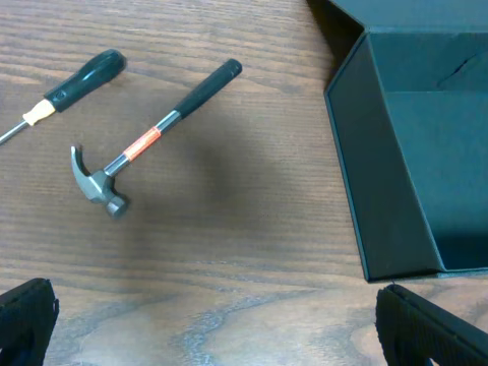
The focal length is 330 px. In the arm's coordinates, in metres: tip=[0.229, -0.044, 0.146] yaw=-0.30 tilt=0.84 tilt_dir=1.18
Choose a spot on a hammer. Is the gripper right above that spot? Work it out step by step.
Hammer: pixel (95, 182)
Spot straight below the gripper: (193, 309)
Offset right in the image ≈ -0.080 m
Offset up in the image ≈ 0.090 m
Image right, in the arm's axes = (cos(yaw), sin(yaw)) = (cos(-0.30), sin(-0.30)) = (0.955, -0.296)
Image up, in the arm's axes = (-sin(yaw), cos(yaw)) = (0.296, 0.955)
Move = offset right × image right + offset up × image up = -0.080 × (0.955, -0.296) + 0.090 × (0.296, 0.955) = (-0.050, 0.110) m
New position = tip + move = (0.229, -0.044) + (-0.050, 0.110) = (0.179, 0.066) m
Distance to move = √((-0.050)² + 0.110²) = 0.121 m
Lined up (within 0.02 m)? 0.121 ≥ 0.02, so no
